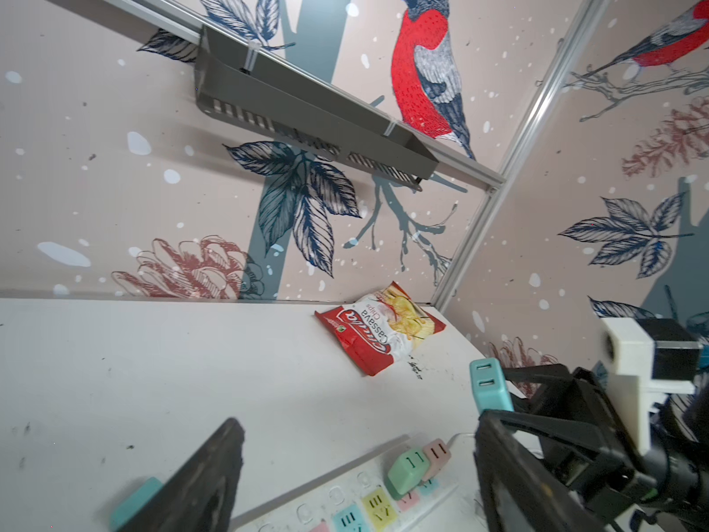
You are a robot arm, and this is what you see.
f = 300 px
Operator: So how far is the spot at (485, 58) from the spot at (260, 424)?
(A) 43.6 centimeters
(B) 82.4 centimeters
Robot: B
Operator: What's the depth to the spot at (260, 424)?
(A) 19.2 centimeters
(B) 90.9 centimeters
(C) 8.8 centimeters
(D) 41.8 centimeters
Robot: D
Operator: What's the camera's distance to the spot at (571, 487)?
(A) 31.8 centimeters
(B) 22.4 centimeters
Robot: B
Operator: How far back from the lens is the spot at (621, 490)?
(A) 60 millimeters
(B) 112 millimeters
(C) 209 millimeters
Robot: C
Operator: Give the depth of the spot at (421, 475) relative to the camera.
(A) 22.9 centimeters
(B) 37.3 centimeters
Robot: B
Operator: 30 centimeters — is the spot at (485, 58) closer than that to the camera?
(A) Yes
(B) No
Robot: B
